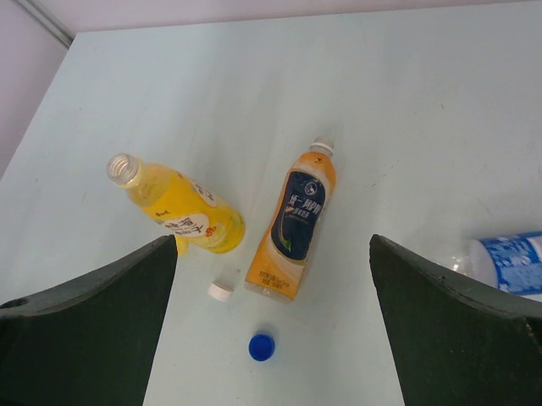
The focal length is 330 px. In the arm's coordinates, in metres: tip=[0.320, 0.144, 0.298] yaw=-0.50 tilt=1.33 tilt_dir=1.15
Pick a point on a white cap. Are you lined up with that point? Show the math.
White cap: pixel (218, 291)
Going straight down, the gripper lands at: (347, 312)
Error right in the image ≈ -0.155 m
Error up in the image ≈ 0.028 m
Image right, in the arm's axes = (cos(yaw), sin(yaw)) = (cos(-0.50), sin(-0.50)) = (0.878, -0.479)
Image up, in the arm's axes = (-sin(yaw), cos(yaw)) = (0.479, 0.878)
Move = error right · image right + error up · image up = -0.155 · (0.878, -0.479) + 0.028 · (0.479, 0.878) = (-0.123, 0.099) m
New position = tip + move = (0.320, 0.144) + (-0.123, 0.099) = (0.197, 0.243) m
Length of the move = √((-0.123)² + 0.099²) = 0.158 m
Lined up (within 0.02 m)? 0.158 ≥ 0.02, so no
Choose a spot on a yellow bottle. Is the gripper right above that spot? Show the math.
Yellow bottle: pixel (200, 219)
Going straight down, the gripper lands at: (347, 312)
Error right in the image ≈ -0.137 m
Error up in the image ≈ 0.090 m
Image right, in the arm's axes = (cos(yaw), sin(yaw)) = (cos(-0.50), sin(-0.50)) = (0.878, -0.479)
Image up, in the arm's axes = (-sin(yaw), cos(yaw)) = (0.479, 0.878)
Move = error right · image right + error up · image up = -0.137 · (0.878, -0.479) + 0.090 · (0.479, 0.878) = (-0.077, 0.145) m
New position = tip + move = (0.320, 0.144) + (-0.077, 0.145) = (0.243, 0.289) m
Length of the move = √((-0.077)² + 0.145²) = 0.164 m
Lined up (within 0.02 m)? 0.164 ≥ 0.02, so no
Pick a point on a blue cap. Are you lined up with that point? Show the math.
Blue cap: pixel (262, 342)
Going straight down, the gripper lands at: (347, 312)
Error right in the image ≈ -0.104 m
Error up in the image ≈ -0.032 m
Image right, in the arm's axes = (cos(yaw), sin(yaw)) = (cos(-0.50), sin(-0.50)) = (0.878, -0.479)
Image up, in the arm's axes = (-sin(yaw), cos(yaw)) = (0.479, 0.878)
Move = error right · image right + error up · image up = -0.104 · (0.878, -0.479) + (-0.032) · (0.479, 0.878) = (-0.107, 0.022) m
New position = tip + move = (0.320, 0.144) + (-0.107, 0.022) = (0.213, 0.166) m
Length of the move = √((-0.107)² + 0.022²) = 0.109 m
Lined up (within 0.02 m)? 0.109 ≥ 0.02, so no
